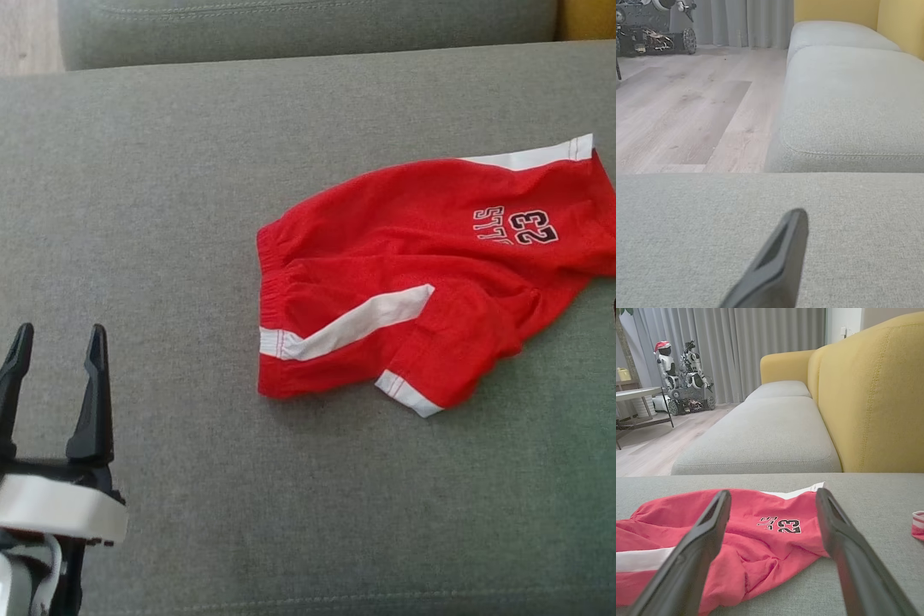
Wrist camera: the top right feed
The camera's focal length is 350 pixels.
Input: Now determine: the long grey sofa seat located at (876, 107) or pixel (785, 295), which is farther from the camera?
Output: Probably the long grey sofa seat located at (876, 107).
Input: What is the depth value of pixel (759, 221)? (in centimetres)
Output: It's roughly 34.9 centimeters from the lens.
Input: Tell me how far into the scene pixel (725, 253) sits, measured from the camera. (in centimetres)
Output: Close to 30.9 centimeters.
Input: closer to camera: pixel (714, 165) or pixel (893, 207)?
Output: The closer one is pixel (893, 207).
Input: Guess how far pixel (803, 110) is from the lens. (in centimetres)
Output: The depth is 74.8 centimeters.
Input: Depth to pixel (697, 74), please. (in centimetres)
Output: Approximately 257.6 centimeters.
